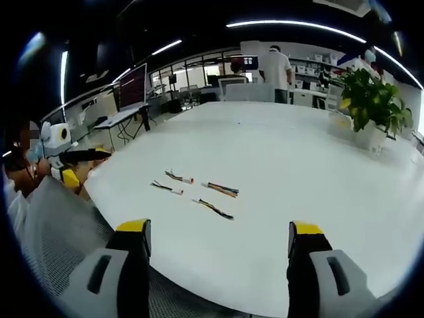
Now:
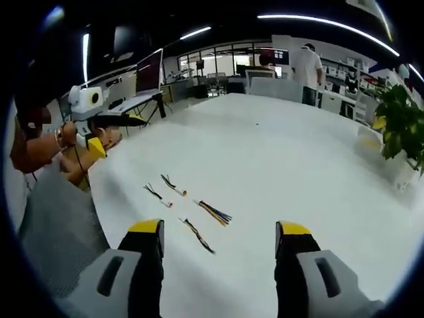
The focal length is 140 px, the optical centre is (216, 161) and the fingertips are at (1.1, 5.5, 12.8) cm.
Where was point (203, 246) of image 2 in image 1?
[220, 215]
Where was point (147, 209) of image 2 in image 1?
[159, 200]
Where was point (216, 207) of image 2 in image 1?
[223, 185]
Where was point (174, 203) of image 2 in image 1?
[184, 190]
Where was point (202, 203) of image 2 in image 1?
[210, 184]
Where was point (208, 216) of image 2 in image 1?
[218, 193]
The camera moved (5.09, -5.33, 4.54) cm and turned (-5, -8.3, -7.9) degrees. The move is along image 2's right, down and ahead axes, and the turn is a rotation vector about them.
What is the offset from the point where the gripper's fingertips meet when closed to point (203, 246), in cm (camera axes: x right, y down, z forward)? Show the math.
Match in image 1: (220, 215)
Lens distortion: too large to triangulate
Estimated depth ~ 18.7 cm
Right of the camera ~ -2.1 cm
Down from the camera ~ 13.0 cm
Offset = (right, down, depth) - fingertips = (-2.1, 13.0, 18.7) - (1.1, 5.5, 12.8) = (-3.2, 7.5, 5.9) cm
Would the fingertips close on that exact spot? no
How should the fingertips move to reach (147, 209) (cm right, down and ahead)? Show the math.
Match in image 1: (159, 200)
Lens distortion: too large to triangulate
Estimated depth ~ 24.8 cm
Right of the camera ~ -14.0 cm
Down from the camera ~ 9.6 cm
Offset = (right, down, depth) - fingertips = (-14.0, 9.6, 24.8) - (1.1, 5.5, 12.8) = (-15.1, 4.1, 12.0) cm
Would the fingertips close on that exact spot? no
